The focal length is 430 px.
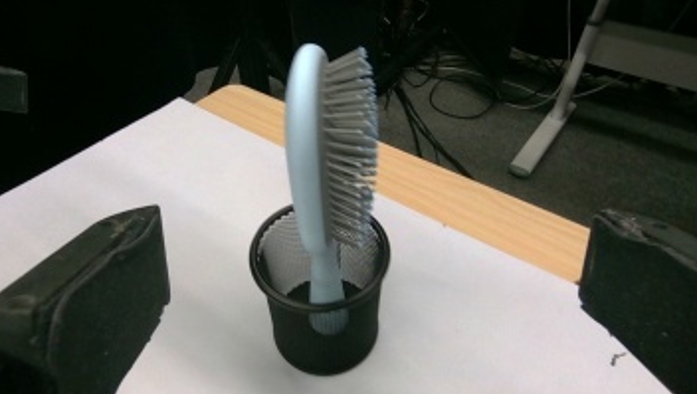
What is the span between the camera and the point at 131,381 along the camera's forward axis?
31.0 centimetres

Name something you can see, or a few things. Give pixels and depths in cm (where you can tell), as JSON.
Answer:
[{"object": "pale blue hairbrush", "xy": [323, 155], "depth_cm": 19.4}, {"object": "black mesh cup", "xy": [327, 353]}]

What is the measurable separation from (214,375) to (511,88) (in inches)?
70.36

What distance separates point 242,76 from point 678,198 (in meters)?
1.507

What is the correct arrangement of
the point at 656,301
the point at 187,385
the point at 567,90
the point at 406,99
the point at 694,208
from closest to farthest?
the point at 656,301, the point at 187,385, the point at 694,208, the point at 567,90, the point at 406,99

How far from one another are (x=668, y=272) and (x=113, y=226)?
0.093m

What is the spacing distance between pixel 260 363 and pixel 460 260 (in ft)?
0.630

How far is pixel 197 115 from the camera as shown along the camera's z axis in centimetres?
55.3

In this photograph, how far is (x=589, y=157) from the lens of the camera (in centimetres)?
149.9

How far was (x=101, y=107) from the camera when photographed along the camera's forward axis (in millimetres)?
1204

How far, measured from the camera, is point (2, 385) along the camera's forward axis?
0.173ft

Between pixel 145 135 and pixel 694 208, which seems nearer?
pixel 145 135

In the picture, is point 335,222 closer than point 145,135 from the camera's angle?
Yes

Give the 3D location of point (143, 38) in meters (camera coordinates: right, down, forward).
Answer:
(-0.607, -0.469, 1.244)

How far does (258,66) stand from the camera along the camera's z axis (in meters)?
1.550

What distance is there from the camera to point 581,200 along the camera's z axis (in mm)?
1356

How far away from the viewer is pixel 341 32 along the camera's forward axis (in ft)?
5.394

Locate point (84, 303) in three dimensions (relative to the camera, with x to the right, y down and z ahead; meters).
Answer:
(-0.038, 0.015, 0.060)
